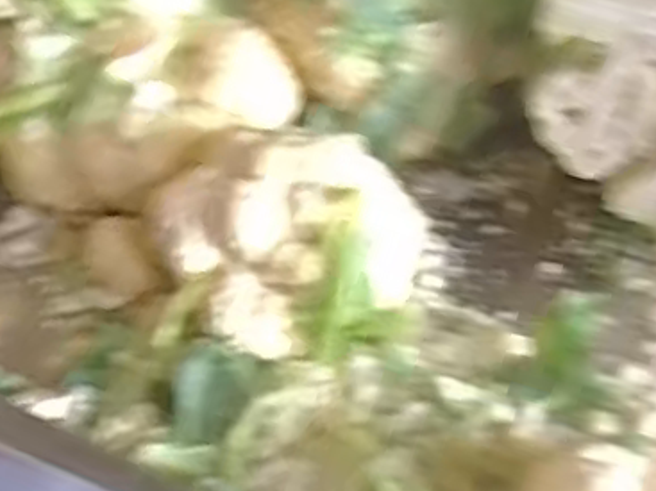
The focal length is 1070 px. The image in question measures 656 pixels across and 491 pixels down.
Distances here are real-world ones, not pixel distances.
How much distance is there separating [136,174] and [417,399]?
20.0 cm

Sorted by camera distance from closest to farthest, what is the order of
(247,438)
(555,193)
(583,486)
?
1. (583,486)
2. (247,438)
3. (555,193)

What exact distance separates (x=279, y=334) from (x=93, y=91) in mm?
185

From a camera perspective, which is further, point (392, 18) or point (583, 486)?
point (392, 18)

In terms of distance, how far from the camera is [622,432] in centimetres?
53.0

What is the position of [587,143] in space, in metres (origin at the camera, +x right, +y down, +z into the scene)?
(0.151, -0.059, 0.619)

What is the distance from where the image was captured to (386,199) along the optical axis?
576 mm

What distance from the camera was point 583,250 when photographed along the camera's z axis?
0.664 m

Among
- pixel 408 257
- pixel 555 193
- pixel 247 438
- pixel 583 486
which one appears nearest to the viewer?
pixel 583 486

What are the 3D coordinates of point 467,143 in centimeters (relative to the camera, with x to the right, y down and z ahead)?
(9.3, -6.8, 71.3)

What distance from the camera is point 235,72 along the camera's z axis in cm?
64.5

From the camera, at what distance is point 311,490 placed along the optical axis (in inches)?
19.54

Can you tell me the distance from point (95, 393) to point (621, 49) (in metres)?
0.336

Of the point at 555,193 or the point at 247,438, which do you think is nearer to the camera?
the point at 247,438

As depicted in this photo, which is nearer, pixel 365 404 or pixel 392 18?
pixel 365 404

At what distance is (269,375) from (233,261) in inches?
2.61

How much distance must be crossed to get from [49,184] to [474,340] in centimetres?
26.4

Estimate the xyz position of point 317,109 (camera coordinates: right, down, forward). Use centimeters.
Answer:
(-0.6, -8.4, 67.5)

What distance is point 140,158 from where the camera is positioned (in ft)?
1.976

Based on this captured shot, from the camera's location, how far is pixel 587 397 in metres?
0.547

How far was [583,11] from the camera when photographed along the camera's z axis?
23.29 inches

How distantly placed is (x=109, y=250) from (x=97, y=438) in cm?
13.1

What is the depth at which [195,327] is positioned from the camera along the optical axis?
21.95 inches
